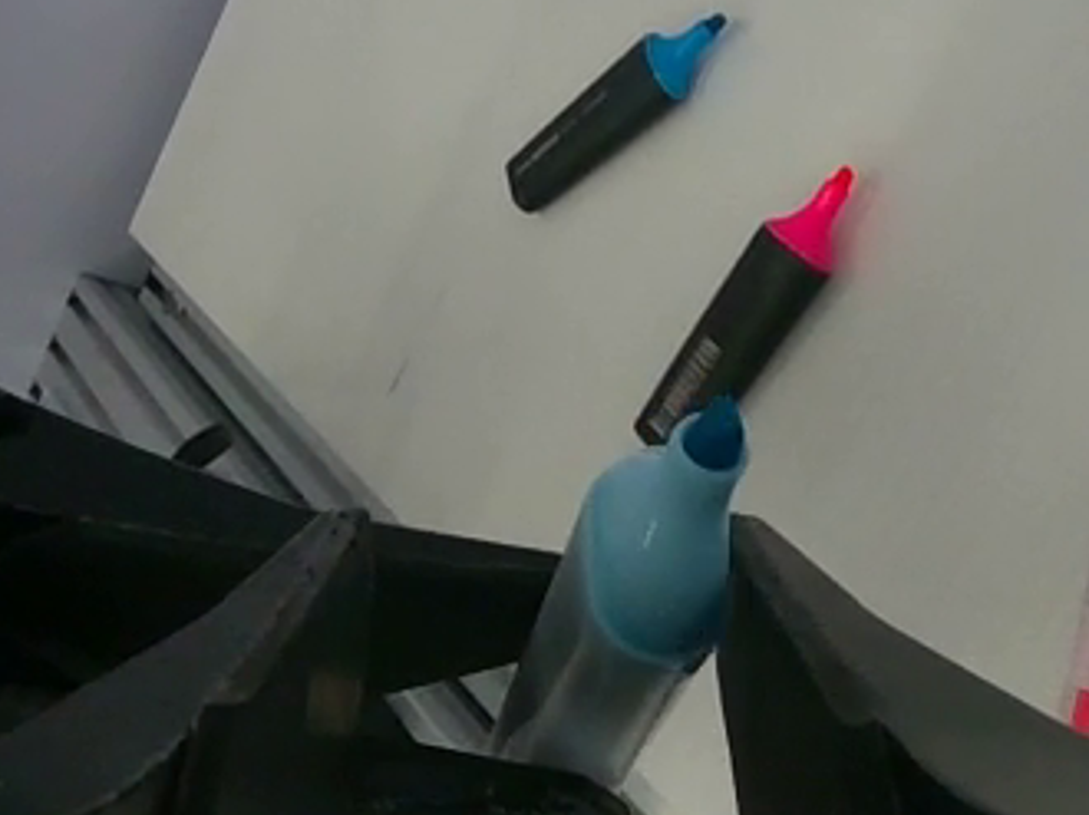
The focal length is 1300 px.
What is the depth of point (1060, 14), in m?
0.332
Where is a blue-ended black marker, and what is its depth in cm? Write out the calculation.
Pixel: (648, 84)
Opposite edges: (513, 200), (722, 17)
Size in the image = √((722 − 513)² + (200 − 17)²) = 278 px
Actual size ≈ 9.7 cm
Distance from the camera = focal length × actual size / size in the image = 1300 × 9.7 / 278 = 45.4 cm
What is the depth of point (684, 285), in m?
0.404
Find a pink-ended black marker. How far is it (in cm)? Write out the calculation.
Pixel: (787, 265)
Opposite edges: (720, 286), (788, 332)
Size in the image = √((788 − 720)² + (332 − 286)²) = 82 px
Actual size ≈ 2.4 cm
Distance from the camera = focal length × actual size / size in the image = 1300 × 2.4 / 82 = 38.0 cm
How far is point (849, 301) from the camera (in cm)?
35.8
